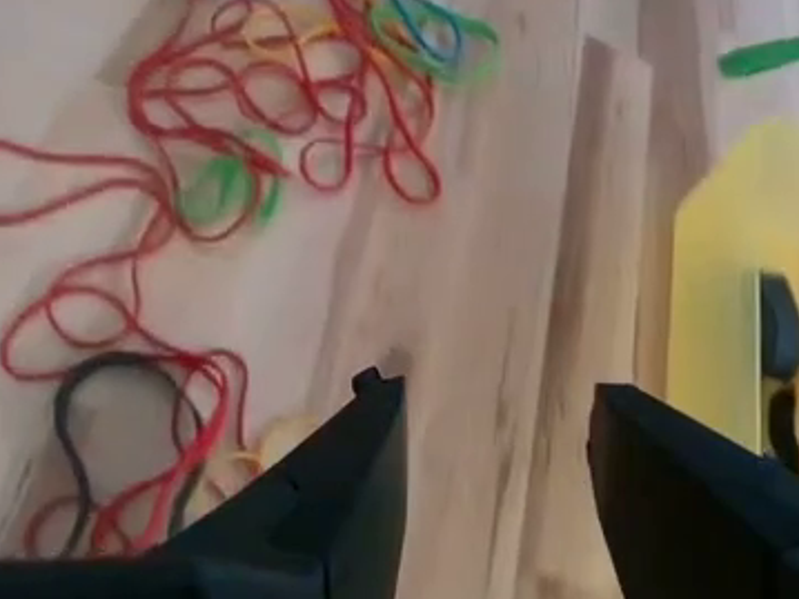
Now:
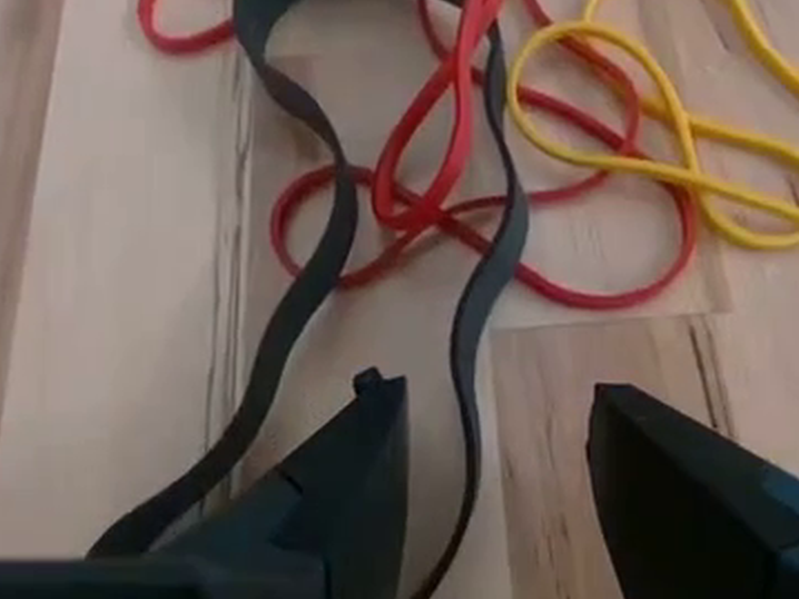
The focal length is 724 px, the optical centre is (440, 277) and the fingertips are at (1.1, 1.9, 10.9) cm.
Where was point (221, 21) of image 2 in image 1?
[51, 368]
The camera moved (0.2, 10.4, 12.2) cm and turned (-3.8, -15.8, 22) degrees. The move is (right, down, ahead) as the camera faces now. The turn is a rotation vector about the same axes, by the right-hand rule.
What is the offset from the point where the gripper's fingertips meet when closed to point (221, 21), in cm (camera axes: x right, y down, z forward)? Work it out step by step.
In image 1: (51, 368)
Lens distortion: small
Corrected for the turn = (51, 368) rotated by (3.8, 15.8, -22) degrees = (324, 404)
Parallax in y = 404 − 21 = 383 px
Pixels from centre = 404 − 277 = 127 px
Depth = (focal length × move down − pixels from centre × move ahead) / parallax = (724 × 10.4 − 127 × 12.2) / 383 = (7529.6 − 1549.4) / 383 = 5980.2 / 383 = 15.6 cm
Right of the camera = (x − centre x) × depth / focal length = (221 − 440) × 15.6 / 724 = -4.7 cm
Down from the camera = (y − centre y) × depth / focal length = (21 − 277) × 15.6 / 724 = -5.5 cm
From the fingertips = (right, down, depth) − fingertips = (-4.7, -5.5, 15.6) − (1.1, 1.9, 10.9) = (-5.8, -7.4, 4.7) cm
Between the fingers? no
